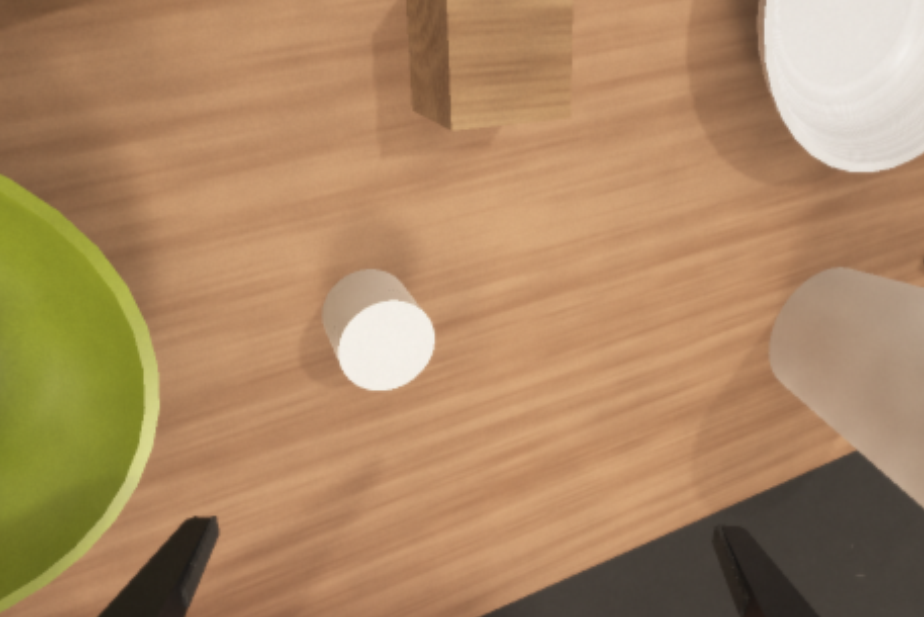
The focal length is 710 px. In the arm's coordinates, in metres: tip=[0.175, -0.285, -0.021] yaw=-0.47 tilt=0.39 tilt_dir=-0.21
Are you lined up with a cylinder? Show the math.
Cylinder: at (377, 330)
Where the gripper would land: (366, 343)
Gap right in the picture ≈ 0.003 m
Gap up in the picture ≈ 0.003 m
Picture right, in the arm's axes = (cos(yaw), sin(yaw)) = (cos(-0.47), sin(-0.47)) = (0.892, -0.453)
Picture up, in the arm's axes = (-sin(yaw), cos(yaw)) = (0.453, 0.892)
Move = gap right × picture right + gap up × picture up = 0.003 × (0.892, -0.453) + 0.003 × (0.453, 0.892) = (0.004, 0.001) m
Target = tip + move = (0.175, -0.285) + (0.004, 0.001) = (0.179, -0.284) m
Distance to move = √(0.004² + 0.001²) = 0.004 m
Lined up (within 0.02 m)? 0.004 < 0.02, so yes
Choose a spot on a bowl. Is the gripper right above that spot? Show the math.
Bowl: at (47, 405)
Where the gripper would land: (366, 343)
Gap right in the picture ≈ -0.076 m
Gap up in the picture ≈ -0.013 m
Picture right, in the arm's axes = (cos(yaw), sin(yaw)) = (cos(-0.47), sin(-0.47)) = (0.892, -0.453)
Picture up, in the arm's axes = (-sin(yaw), cos(yaw)) = (0.453, 0.892)
Move = gap right × picture right + gap up × picture up = -0.076 × (0.892, -0.453) + (-0.013) × (0.453, 0.892) = (-0.074, 0.023) m
Target = tip + move = (0.175, -0.285) + (-0.074, 0.023) = (0.101, -0.262) m
Distance to move = √((-0.074)² + 0.023²) = 0.077 m
Lined up (within 0.02 m)? 0.077 ≥ 0.02, so no
